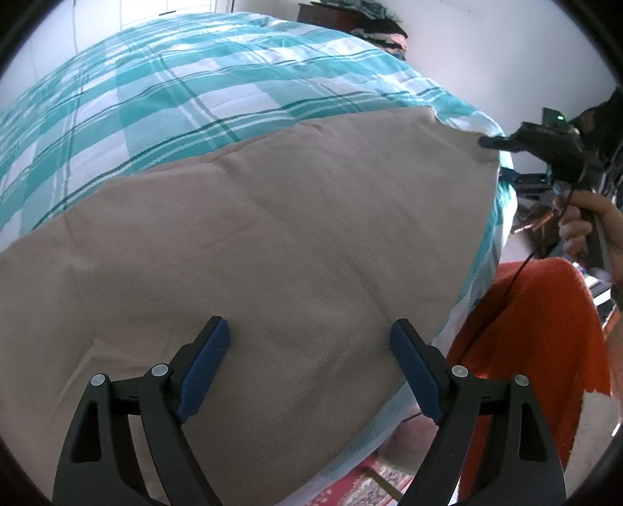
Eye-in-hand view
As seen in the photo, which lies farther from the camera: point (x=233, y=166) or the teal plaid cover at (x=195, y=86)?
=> The teal plaid cover at (x=195, y=86)
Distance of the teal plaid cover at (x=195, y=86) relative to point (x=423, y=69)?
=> 1861 millimetres
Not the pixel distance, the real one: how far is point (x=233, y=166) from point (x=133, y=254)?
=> 95 millimetres
